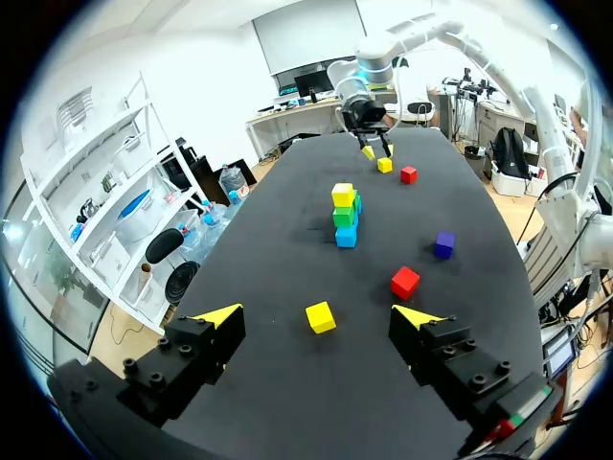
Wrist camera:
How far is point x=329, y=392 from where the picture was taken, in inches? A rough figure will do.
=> Point x=329, y=392 sits 8 in from the camera.
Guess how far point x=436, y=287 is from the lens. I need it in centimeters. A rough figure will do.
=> Measured from the camera, point x=436, y=287 is 26 cm away.
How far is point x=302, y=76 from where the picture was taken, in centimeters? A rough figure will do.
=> Along the camera's viewing axis, point x=302, y=76 is 228 cm out.
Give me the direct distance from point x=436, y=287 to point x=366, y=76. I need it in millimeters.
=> The Euclidean distance from point x=436, y=287 to point x=366, y=76 measures 623 mm.
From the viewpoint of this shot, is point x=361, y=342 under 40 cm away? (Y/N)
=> Y
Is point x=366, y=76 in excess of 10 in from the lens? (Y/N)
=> Y
